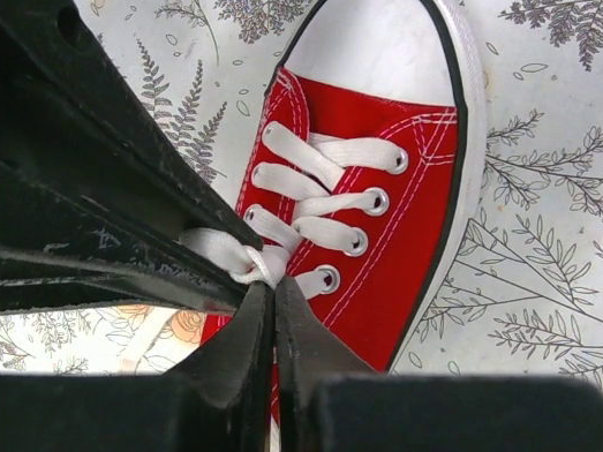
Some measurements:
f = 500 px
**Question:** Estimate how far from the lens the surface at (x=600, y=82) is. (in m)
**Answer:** It's about 0.192 m away.

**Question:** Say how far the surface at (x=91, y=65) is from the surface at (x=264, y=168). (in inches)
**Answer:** Roughly 3.4 in in a straight line.

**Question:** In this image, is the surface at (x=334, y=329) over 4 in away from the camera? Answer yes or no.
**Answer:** yes

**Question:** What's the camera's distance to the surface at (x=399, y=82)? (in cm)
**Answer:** 17.5 cm from the camera.

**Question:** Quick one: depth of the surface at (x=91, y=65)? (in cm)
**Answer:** Close to 10.1 cm.

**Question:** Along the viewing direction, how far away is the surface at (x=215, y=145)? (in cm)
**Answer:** It's 24.9 cm away.

